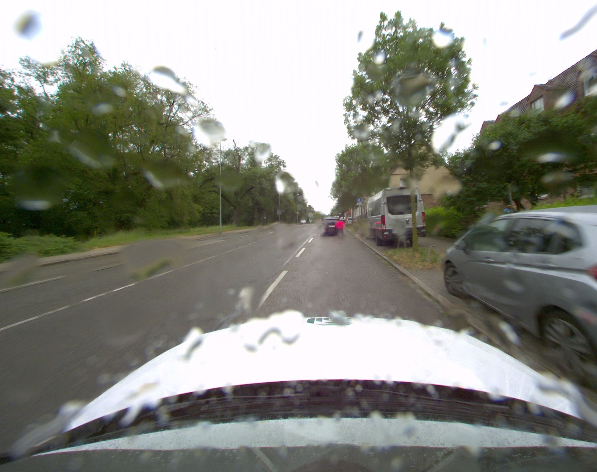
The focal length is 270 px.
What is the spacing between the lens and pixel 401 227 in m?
11.5

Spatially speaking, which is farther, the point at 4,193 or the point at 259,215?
the point at 259,215

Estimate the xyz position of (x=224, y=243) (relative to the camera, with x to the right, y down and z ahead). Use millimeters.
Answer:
(-4448, 421, 17301)

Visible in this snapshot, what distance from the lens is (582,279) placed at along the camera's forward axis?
2.01 meters

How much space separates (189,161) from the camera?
2728cm

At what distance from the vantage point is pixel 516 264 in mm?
2909

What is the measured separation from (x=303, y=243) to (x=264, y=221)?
49353 mm

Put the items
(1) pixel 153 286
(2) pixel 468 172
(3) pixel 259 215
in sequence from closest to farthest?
(1) pixel 153 286 < (2) pixel 468 172 < (3) pixel 259 215

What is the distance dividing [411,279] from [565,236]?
414 cm

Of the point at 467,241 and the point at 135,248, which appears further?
the point at 135,248

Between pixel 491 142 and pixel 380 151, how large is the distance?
4.53m

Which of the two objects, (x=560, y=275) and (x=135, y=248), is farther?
(x=135, y=248)

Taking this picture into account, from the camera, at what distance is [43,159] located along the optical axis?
28.0 meters

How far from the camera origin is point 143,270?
8.85 m

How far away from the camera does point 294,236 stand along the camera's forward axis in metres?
20.5

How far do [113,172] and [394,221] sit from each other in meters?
34.5

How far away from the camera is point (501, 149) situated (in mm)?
9887

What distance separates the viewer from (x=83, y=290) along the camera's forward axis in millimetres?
6524

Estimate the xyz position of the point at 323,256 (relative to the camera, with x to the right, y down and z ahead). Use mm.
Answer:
(976, 749, 10423)

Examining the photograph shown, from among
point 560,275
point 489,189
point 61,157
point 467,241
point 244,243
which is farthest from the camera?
point 61,157

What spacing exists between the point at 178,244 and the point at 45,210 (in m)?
30.8

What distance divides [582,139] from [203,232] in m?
30.5

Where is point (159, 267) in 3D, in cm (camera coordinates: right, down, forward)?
(-426, 94, 906)
